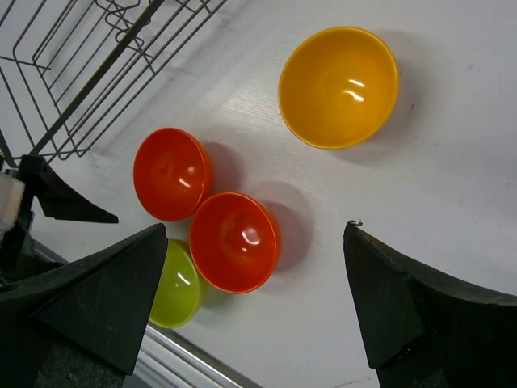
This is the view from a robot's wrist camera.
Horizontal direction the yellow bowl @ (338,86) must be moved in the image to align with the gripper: left.
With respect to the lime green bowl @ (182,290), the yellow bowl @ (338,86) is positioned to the right in the frame.
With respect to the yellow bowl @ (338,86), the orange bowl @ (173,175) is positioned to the left in the frame.
